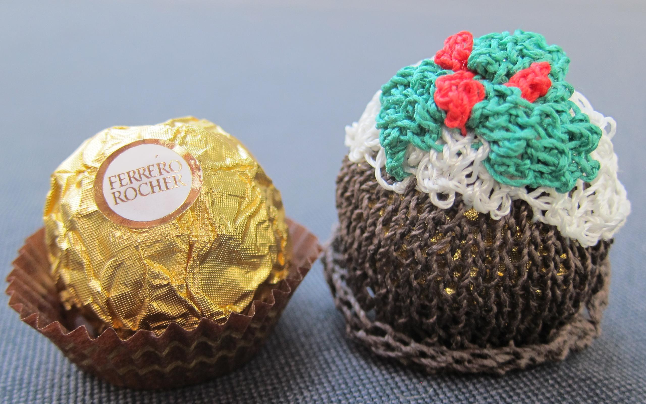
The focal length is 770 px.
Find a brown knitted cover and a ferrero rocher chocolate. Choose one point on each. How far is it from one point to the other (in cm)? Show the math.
Brown knitted cover: pixel (458, 280), depth ≈ 9.2 cm
Ferrero rocher chocolate: pixel (164, 226), depth ≈ 9.3 cm
Difference across the image ≈ 3.6 cm
Depth difference = 9.3 - 9.2 = 0.1 cm
Total distance = sqrt(difference across the image^2 + depth difference^2) = sqrt(3.6^2 + 0.1^2) = 3.6 cm
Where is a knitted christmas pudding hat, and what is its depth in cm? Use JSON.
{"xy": [476, 211], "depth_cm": 9.0}
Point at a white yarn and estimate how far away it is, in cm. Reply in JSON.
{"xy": [496, 196], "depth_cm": 8.9}
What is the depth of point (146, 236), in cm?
9.3
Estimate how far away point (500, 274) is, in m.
0.092
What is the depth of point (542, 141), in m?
0.086
